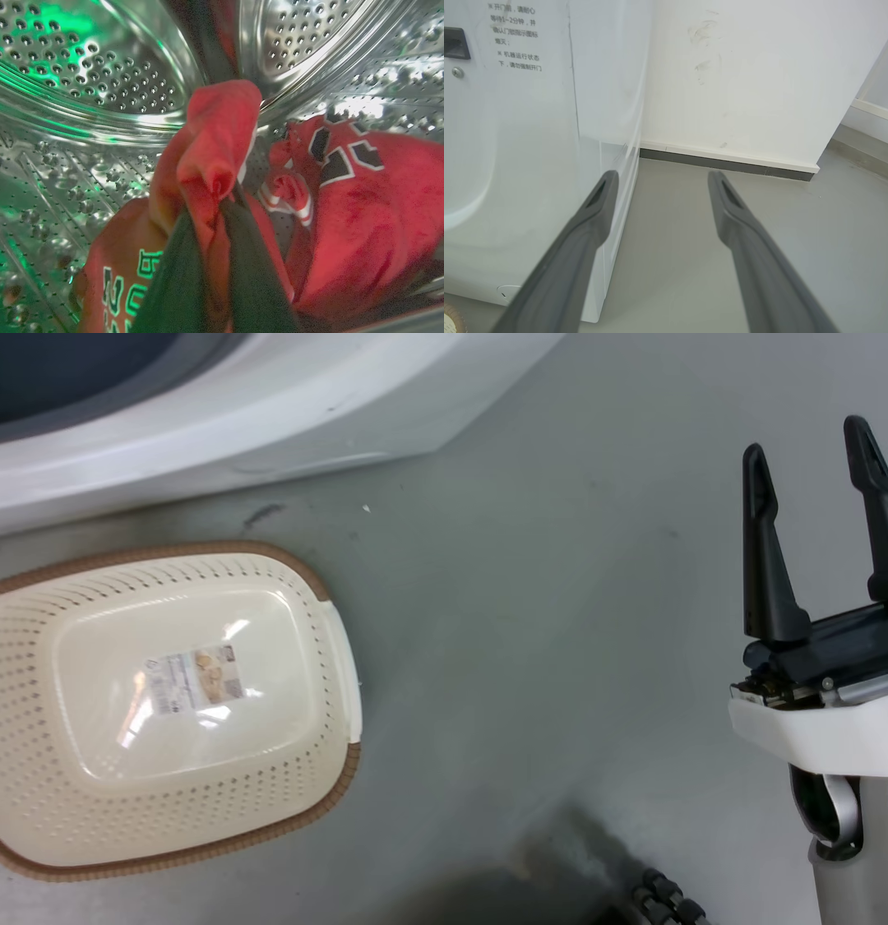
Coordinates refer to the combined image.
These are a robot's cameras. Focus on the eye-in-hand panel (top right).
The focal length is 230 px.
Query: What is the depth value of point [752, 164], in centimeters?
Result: Approx. 89.0 centimeters
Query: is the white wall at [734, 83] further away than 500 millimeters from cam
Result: Yes
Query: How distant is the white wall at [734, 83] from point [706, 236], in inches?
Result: Approx. 19.5 inches
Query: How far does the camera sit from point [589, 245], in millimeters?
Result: Approx. 75 millimeters
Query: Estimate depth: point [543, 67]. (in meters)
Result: Approx. 0.151 meters
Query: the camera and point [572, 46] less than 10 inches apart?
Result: Yes
